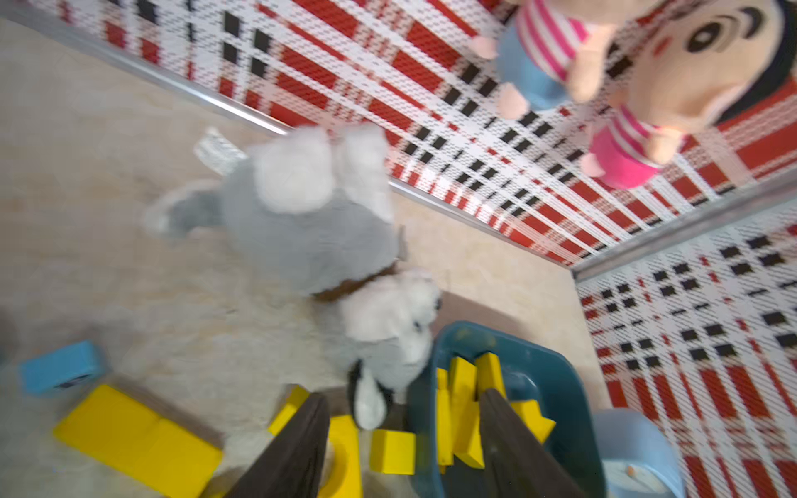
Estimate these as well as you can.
Could you tell me the side and height adjustment to line the gripper up with the yellow brick seen at (391, 445) in m? Leave out the unit. Positive means right and up. -> -0.010, -0.170
which direction should the robot hand go, and how much, to face the grey-and-white plush toy seen at (303, 208) straight on
Answer in m. Leave out the unit. Positive means right and up. -> -0.078, +0.014
With respect to the gripper, is the teal bin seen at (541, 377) located on the left or on the right? -> right
How far to go forward till I'm level with the blue block seen at (70, 365) in m? Leave out the unit. -> 0.059
What side-to-side motion aligns the claw with the blue block seen at (70, 365) in m? Leave out the unit. Count right as positive. -> -0.202
Robot, how far forward along the gripper's pointing direction is the yellow brick seen at (391, 445) from your fingertips in m? Leave out the unit. -> 0.084
